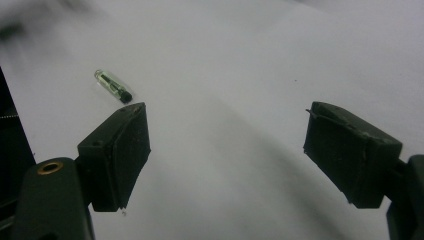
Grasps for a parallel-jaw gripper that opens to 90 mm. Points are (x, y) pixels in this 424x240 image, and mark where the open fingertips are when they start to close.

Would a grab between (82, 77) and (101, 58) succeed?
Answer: No

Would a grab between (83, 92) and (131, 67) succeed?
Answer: Yes

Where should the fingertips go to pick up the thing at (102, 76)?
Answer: [[100, 100], [127, 74]]

